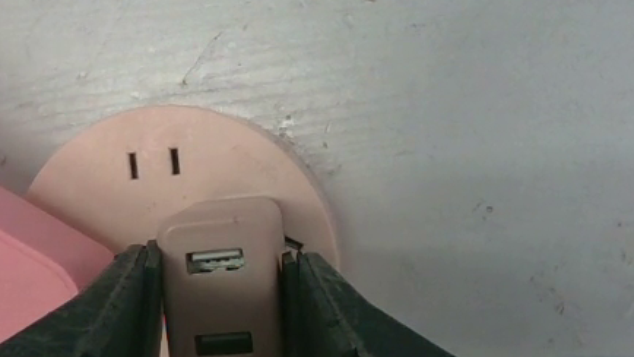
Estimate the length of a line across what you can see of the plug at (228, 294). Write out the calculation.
Real span ~ 2.5 cm
Edge pixels: (163, 301), (280, 290)
Apparent span = sqrt((280 - 163)**2 + (301 - 290)**2) = 118 px
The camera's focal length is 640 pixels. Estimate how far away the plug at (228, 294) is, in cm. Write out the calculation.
Distance from the camera = focal length * real span / apparent span = 640 * 2.5 / 118 = 13.6 cm
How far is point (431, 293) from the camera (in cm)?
20.0
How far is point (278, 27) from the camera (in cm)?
20.7
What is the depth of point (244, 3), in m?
0.209
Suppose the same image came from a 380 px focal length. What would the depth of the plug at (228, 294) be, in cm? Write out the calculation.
Distance from the camera = focal length * real span / apparent span = 380 * 2.5 / 118 = 8.1 cm
